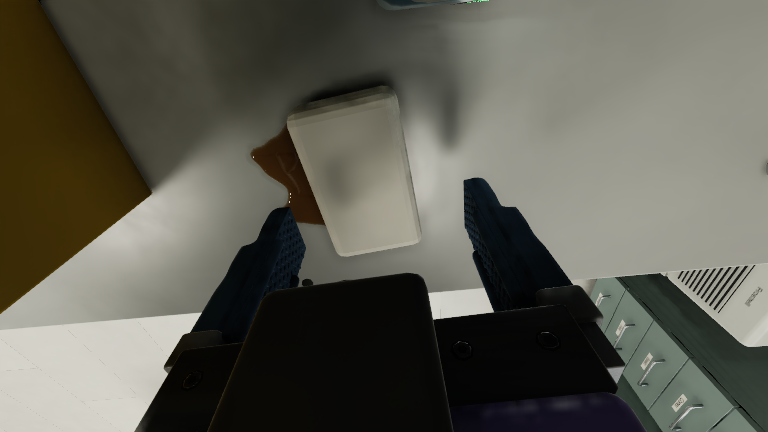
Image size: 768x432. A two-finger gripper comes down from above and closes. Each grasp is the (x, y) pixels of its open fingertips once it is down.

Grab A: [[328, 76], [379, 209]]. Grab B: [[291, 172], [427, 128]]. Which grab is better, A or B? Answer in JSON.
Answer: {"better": "B", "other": "finger_hits_object"}

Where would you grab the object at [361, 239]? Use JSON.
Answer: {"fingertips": [[301, 186], [426, 159]]}

